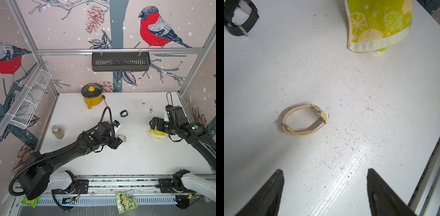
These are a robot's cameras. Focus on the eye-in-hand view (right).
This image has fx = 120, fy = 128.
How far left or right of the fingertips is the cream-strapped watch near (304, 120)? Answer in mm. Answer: Left: 35mm.
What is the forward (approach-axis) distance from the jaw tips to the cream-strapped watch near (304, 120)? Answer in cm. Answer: 11.8cm.
